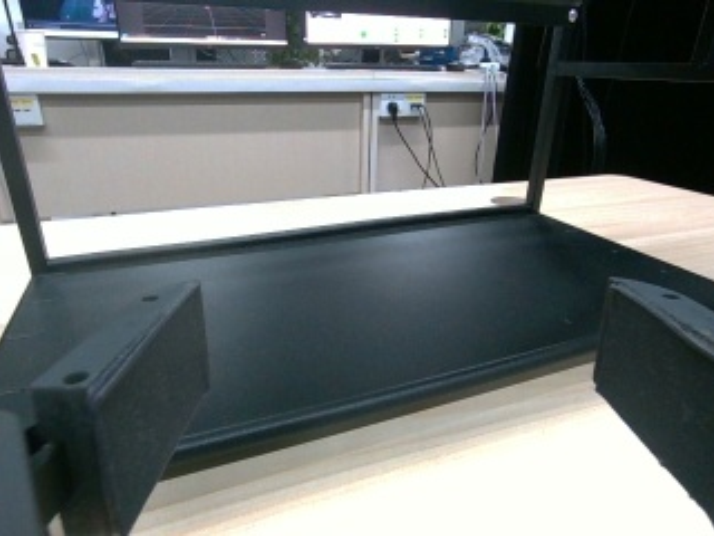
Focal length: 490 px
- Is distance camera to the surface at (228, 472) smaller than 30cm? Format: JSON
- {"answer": true}
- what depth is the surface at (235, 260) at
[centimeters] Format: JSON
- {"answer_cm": 27.2}
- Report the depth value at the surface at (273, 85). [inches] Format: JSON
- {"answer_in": 51.5}
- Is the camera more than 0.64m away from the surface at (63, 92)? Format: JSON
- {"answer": true}
